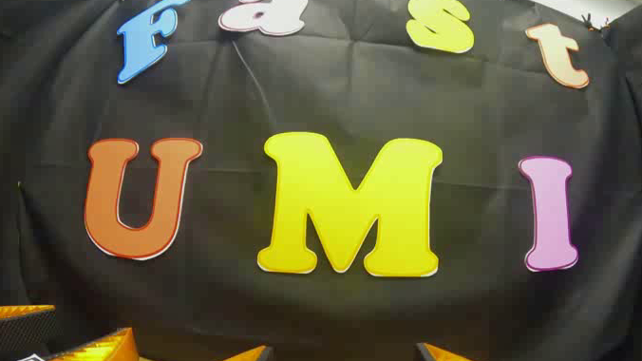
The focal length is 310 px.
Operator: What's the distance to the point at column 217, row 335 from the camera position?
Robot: 55.3 centimeters
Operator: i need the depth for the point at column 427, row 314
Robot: 54.4 centimeters
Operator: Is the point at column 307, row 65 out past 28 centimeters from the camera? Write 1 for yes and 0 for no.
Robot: 1
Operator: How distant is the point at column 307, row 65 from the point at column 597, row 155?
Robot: 80.7 centimeters
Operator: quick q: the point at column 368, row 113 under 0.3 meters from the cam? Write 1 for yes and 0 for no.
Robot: 0
